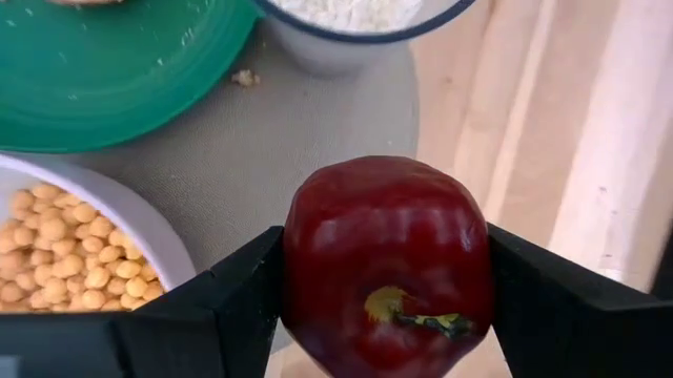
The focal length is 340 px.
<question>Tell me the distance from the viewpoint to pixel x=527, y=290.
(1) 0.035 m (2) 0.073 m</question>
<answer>2</answer>
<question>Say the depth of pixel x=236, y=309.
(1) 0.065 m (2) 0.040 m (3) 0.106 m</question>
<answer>1</answer>
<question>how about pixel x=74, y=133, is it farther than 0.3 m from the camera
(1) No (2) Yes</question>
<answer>1</answer>
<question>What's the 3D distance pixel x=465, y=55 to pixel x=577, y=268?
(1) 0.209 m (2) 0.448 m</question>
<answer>1</answer>
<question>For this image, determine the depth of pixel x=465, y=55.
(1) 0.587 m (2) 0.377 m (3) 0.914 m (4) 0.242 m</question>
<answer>4</answer>
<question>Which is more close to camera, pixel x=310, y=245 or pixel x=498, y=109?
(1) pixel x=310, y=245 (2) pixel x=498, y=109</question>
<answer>1</answer>
